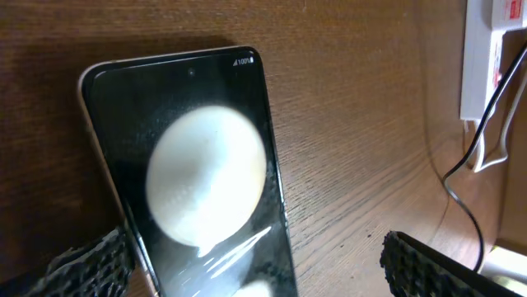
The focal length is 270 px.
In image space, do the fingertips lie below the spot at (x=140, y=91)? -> Yes
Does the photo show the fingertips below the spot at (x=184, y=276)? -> No
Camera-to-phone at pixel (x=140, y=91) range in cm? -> ~8.4 centimetres
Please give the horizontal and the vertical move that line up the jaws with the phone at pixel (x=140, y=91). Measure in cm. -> Left by 3.8 centimetres / up by 5.1 centimetres
